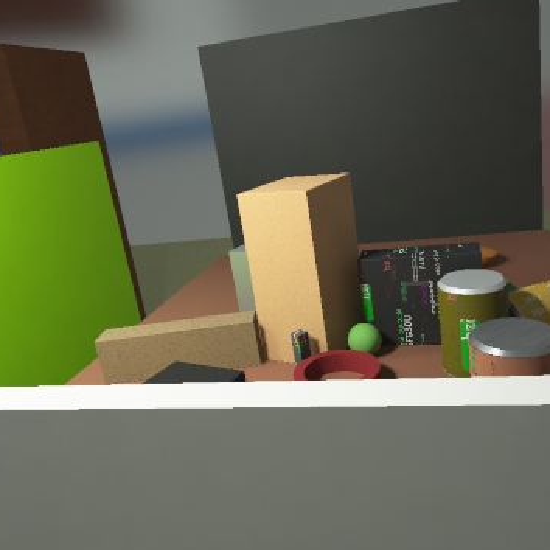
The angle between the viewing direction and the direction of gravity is 73 deg.
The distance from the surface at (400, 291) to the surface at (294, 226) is 16.2 cm.
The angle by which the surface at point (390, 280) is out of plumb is 0 deg.
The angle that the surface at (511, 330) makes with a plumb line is 90 deg.
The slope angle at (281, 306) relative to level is 90 deg.
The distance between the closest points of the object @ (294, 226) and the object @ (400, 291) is 0.9 cm.
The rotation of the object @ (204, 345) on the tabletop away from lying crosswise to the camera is 3 deg.
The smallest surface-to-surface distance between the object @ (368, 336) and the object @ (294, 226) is 0.9 cm.
